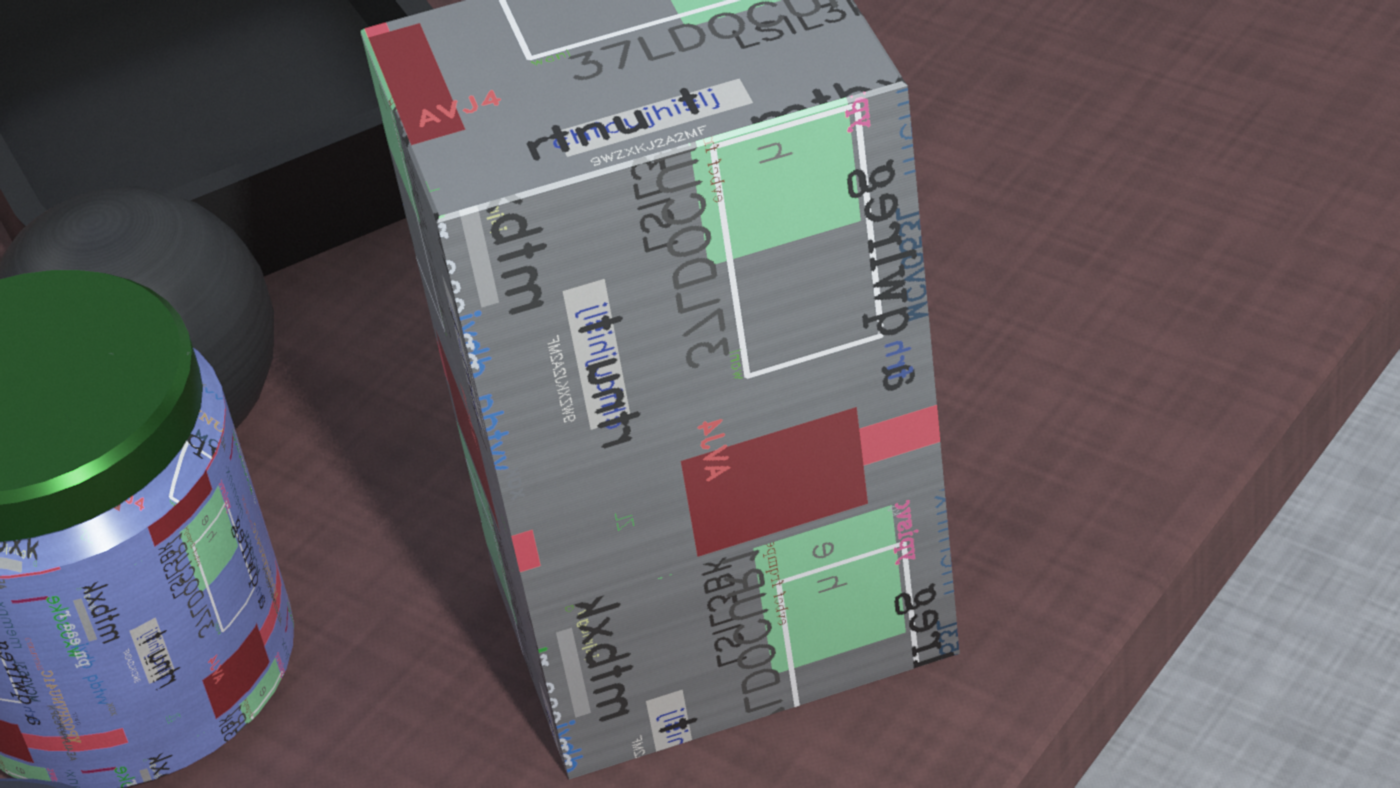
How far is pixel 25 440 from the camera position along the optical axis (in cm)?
63.8

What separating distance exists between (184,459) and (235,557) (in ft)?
0.107

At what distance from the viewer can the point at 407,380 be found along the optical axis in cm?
78.7

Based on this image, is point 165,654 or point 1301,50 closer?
point 165,654

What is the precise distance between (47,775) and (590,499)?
15.7cm

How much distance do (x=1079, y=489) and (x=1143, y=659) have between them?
47 millimetres

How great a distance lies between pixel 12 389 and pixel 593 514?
0.440 feet

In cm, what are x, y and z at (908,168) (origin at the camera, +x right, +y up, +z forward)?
(4.2, 4.5, 59.2)

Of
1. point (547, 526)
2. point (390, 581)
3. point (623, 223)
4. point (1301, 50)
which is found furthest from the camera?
point (1301, 50)

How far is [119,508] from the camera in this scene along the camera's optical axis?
64.1cm

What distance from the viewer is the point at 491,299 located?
0.580 meters

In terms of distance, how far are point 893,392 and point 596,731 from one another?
0.356 feet

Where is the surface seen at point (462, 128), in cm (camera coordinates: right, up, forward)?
(-4.7, 5.3, 58.4)

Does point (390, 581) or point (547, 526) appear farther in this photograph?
point (390, 581)

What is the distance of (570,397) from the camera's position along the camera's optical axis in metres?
0.603

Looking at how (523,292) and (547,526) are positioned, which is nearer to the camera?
(523,292)

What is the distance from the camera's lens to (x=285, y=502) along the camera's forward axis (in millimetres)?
758

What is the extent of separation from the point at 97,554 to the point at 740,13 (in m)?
0.183

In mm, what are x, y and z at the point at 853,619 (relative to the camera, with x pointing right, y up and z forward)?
(35, -52, 672)

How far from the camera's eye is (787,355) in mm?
614

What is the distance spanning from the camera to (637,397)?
60.9cm

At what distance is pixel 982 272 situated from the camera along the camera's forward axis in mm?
790

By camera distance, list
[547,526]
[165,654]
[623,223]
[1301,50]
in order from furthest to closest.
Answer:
1. [1301,50]
2. [165,654]
3. [547,526]
4. [623,223]
